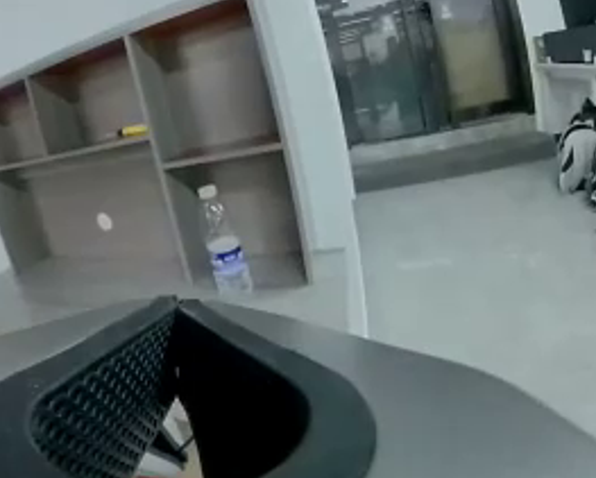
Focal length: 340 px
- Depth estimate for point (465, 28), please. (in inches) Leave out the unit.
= 109.4
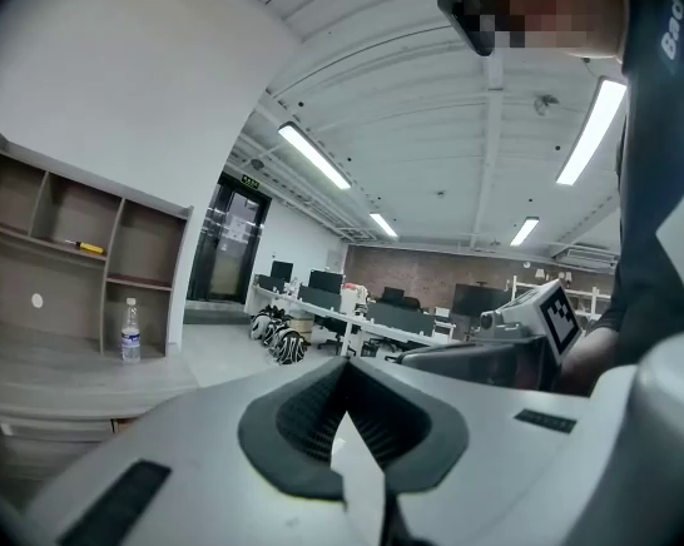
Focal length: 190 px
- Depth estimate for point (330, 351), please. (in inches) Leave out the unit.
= 120.3
